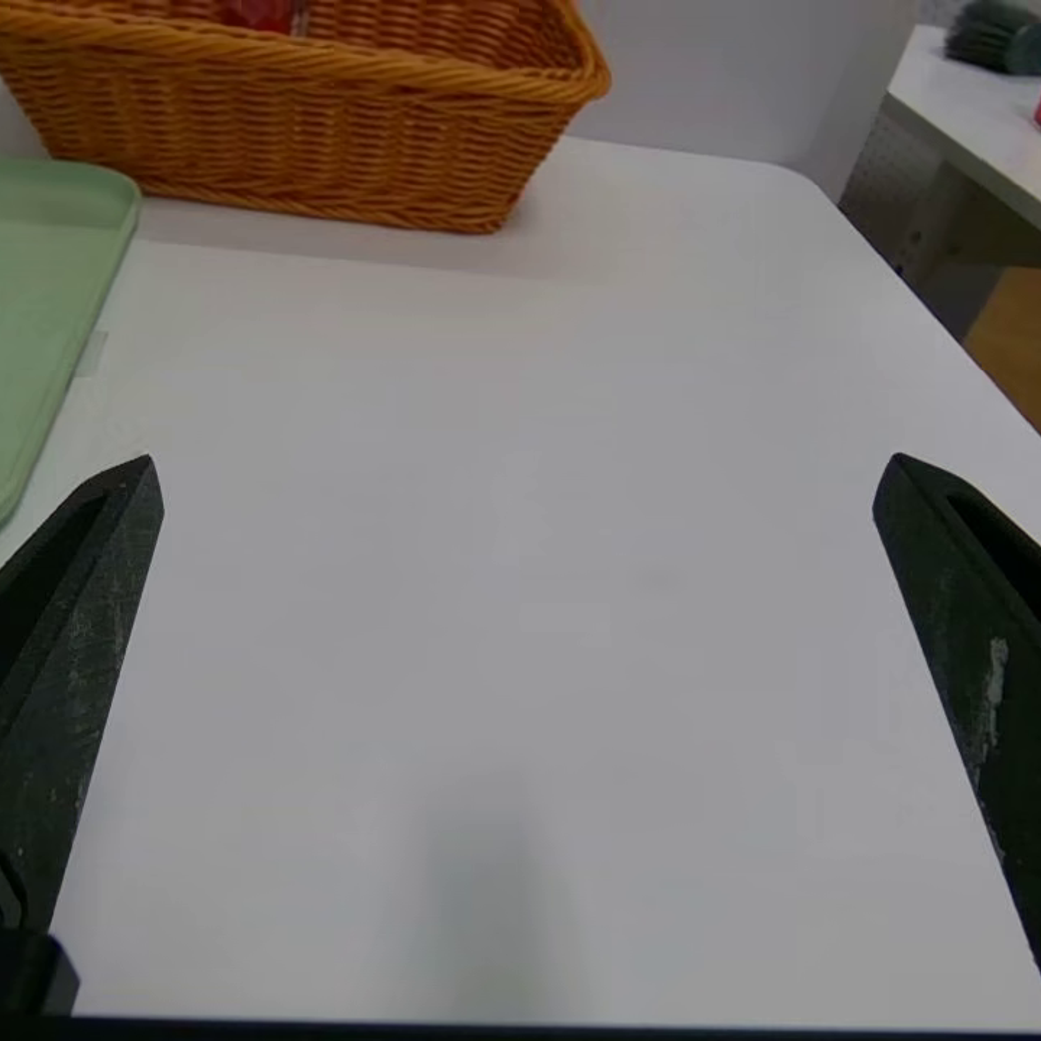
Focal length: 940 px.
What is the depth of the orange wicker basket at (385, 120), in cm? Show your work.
Real size: about 24.6 cm
Edge pixels: (28, 116), (573, 116)
Size in pixels = 573 - 28 = 545 px
Distance from the camera = focal length * real size / size in pixels = 940 * 24.6 / 545 = 42.4 cm
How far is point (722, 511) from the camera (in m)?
0.331
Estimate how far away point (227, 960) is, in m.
0.194
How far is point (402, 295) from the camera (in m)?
0.414
